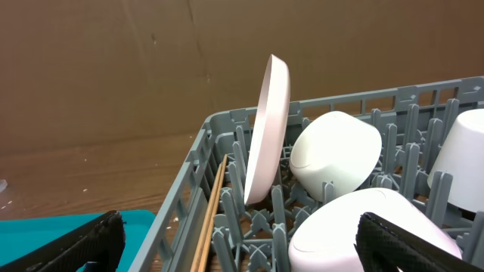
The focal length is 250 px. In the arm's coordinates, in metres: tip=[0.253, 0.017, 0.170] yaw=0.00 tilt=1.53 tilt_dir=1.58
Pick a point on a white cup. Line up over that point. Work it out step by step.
White cup: at (459, 162)
Where the gripper would land: below the picture
Offset right in the picture ≈ 0.201 m
Offset up in the picture ≈ 0.132 m
Picture right, in the arm's axes = (cos(yaw), sin(yaw)) = (cos(0.00), sin(0.00)) = (1.000, 0.000)
Picture up, in the arm's axes = (-sin(yaw), cos(yaw)) = (0.000, 1.000)
Move = offset right × picture right + offset up × picture up = 0.201 × (1.000, 0.000) + 0.132 × (0.000, 1.000) = (0.201, 0.132) m
New position = tip + move = (0.253, 0.017) + (0.201, 0.132) = (0.454, 0.149) m
Length of the move = √(0.201² + 0.132²) = 0.240 m
Lined up before moving (within 0.02 m)? 0.240 ≥ 0.02, so no
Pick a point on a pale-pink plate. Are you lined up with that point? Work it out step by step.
Pale-pink plate: at (273, 106)
Where the gripper would land: below the picture
Offset right in the picture ≈ 0.028 m
Offset up in the picture ≈ 0.141 m
Picture right, in the arm's axes = (cos(yaw), sin(yaw)) = (cos(0.00), sin(0.00)) = (1.000, 0.000)
Picture up, in the arm's axes = (-sin(yaw), cos(yaw)) = (0.000, 1.000)
Move = offset right × picture right + offset up × picture up = 0.028 × (1.000, 0.000) + 0.141 × (0.000, 1.000) = (0.028, 0.141) m
New position = tip + move = (0.253, 0.017) + (0.028, 0.141) = (0.281, 0.158) m
Length of the move = √(0.028² + 0.141²) = 0.144 m
Lined up (within 0.02 m)? 0.144 ≥ 0.02, so no
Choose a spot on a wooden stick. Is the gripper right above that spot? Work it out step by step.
Wooden stick: at (221, 172)
Where the gripper would land: below the picture
Offset right in the picture ≈ -0.062 m
Offset up in the picture ≈ 0.274 m
Picture right, in the arm's axes = (cos(yaw), sin(yaw)) = (cos(0.00), sin(0.00)) = (1.000, 0.000)
Picture up, in the arm's axes = (-sin(yaw), cos(yaw)) = (0.000, 1.000)
Move = offset right × picture right + offset up × picture up = -0.062 × (1.000, 0.000) + 0.274 × (0.000, 1.000) = (-0.062, 0.274) m
New position = tip + move = (0.253, 0.017) + (-0.062, 0.274) = (0.191, 0.291) m
Length of the move = √((-0.062)² + 0.274²) = 0.281 m
Lined up (within 0.02 m)? 0.281 ≥ 0.02, so no
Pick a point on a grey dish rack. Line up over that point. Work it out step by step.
Grey dish rack: at (414, 125)
Where the gripper would land: below the picture
Offset right in the picture ≈ 0.246 m
Offset up in the picture ≈ 0.270 m
Picture right, in the arm's axes = (cos(yaw), sin(yaw)) = (cos(0.00), sin(0.00)) = (1.000, 0.000)
Picture up, in the arm's axes = (-sin(yaw), cos(yaw)) = (0.000, 1.000)
Move = offset right × picture right + offset up × picture up = 0.246 × (1.000, 0.000) + 0.270 × (0.000, 1.000) = (0.246, 0.270) m
New position = tip + move = (0.253, 0.017) + (0.246, 0.270) = (0.499, 0.287) m
Length of the move = √(0.246² + 0.270²) = 0.365 m
Lined up before moving (within 0.02 m)? 0.365 ≥ 0.02, so no
